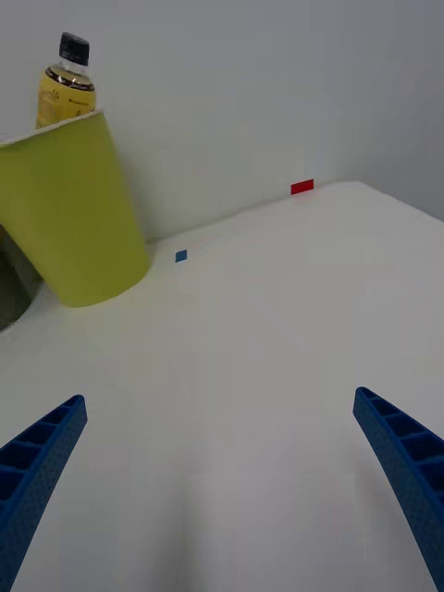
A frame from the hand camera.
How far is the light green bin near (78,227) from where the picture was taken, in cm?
Its depth is about 47.0 cm.
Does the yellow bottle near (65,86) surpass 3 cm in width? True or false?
True
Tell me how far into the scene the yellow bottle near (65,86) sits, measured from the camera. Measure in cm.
The depth is 41.3 cm.
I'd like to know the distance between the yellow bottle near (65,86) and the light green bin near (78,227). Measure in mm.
I'd say 162 mm.
